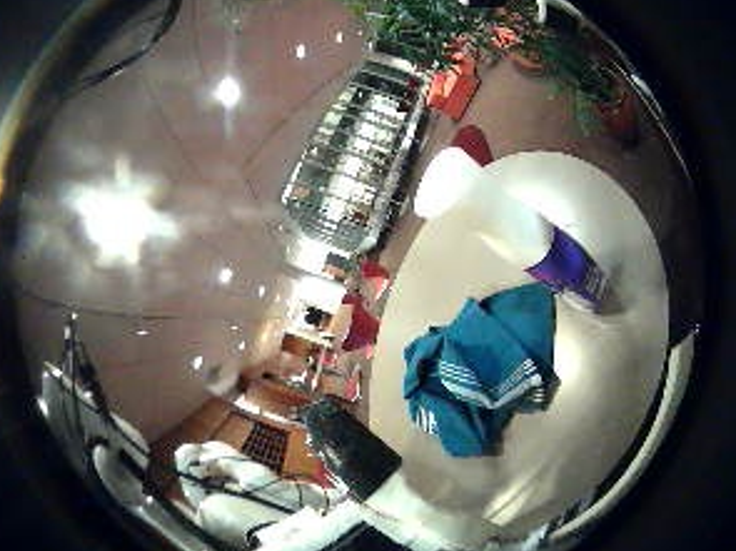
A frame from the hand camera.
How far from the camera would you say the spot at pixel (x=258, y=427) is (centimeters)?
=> 320.9 centimeters.
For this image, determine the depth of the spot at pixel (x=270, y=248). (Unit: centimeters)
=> 439.7 centimeters.
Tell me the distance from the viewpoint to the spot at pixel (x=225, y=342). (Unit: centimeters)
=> 351.4 centimeters.
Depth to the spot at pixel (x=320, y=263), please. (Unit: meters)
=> 6.144 meters.
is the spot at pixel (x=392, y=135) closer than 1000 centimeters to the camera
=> Yes.
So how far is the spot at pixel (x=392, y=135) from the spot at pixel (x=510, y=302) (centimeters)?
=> 608.3 centimeters.
